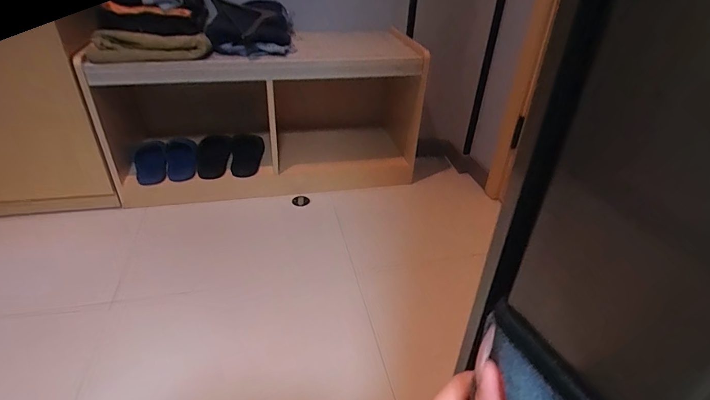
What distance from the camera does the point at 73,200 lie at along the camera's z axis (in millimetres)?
1207

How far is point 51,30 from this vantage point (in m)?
0.878

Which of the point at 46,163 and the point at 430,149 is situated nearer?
the point at 46,163

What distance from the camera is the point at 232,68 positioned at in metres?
1.072

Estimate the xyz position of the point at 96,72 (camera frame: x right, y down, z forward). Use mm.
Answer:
(-702, -346, 1072)

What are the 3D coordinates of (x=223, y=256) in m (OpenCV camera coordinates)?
(-0.458, 0.197, 1.376)

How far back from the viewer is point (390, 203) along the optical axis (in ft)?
4.487

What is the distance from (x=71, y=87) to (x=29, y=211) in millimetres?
483

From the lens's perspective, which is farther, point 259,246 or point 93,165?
point 259,246

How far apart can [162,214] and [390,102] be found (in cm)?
86.1

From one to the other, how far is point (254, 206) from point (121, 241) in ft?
1.429

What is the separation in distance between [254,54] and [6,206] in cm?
87.3

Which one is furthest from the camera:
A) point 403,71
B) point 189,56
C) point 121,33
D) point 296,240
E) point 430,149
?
point 430,149

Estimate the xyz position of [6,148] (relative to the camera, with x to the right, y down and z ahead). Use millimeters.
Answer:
(-966, -143, 1093)

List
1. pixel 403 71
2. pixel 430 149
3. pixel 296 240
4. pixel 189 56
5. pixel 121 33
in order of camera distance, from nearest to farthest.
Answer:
1. pixel 121 33
2. pixel 189 56
3. pixel 403 71
4. pixel 296 240
5. pixel 430 149

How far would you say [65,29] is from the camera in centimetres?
111.5

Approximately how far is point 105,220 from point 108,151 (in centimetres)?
27.2

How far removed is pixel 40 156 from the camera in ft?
3.672

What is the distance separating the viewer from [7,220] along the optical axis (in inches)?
47.57

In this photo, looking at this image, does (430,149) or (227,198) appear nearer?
(227,198)

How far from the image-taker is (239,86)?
1149 millimetres

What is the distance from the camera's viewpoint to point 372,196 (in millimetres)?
1369

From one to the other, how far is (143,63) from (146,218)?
508 mm
